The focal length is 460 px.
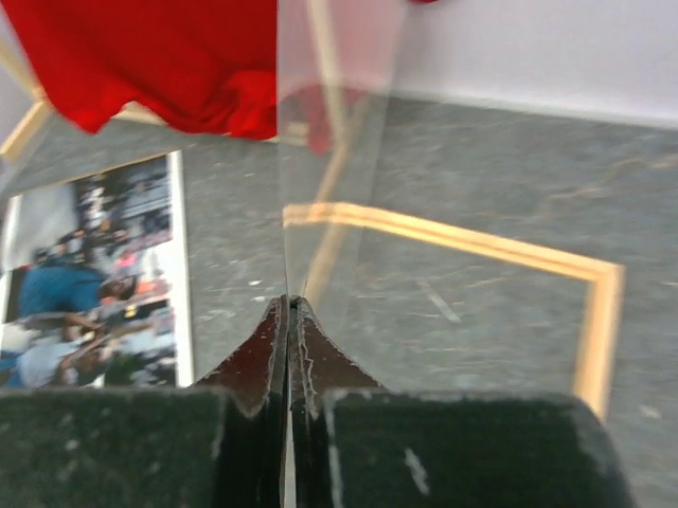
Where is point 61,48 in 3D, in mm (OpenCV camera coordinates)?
(-299, -223, 465)

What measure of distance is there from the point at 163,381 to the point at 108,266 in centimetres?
20.1

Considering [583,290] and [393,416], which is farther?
[583,290]

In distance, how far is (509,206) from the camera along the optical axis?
60.6cm

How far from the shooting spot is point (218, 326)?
1.879 feet

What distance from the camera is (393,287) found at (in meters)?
0.572

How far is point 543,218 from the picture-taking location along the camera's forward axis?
0.592 meters

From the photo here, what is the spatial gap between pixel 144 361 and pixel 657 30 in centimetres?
71.5

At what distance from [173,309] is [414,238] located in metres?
0.328

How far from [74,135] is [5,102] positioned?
14.1 centimetres

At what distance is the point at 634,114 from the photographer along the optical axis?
646 mm

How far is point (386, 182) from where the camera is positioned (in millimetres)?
644

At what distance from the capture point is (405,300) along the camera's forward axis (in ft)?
1.847

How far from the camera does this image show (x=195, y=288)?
0.600m

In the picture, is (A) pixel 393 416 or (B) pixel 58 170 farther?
(B) pixel 58 170

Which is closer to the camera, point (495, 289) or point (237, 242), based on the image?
point (495, 289)

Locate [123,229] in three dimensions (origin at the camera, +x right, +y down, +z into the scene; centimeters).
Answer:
(-32.2, -3.7, 65.5)

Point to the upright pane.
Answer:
(336, 159)
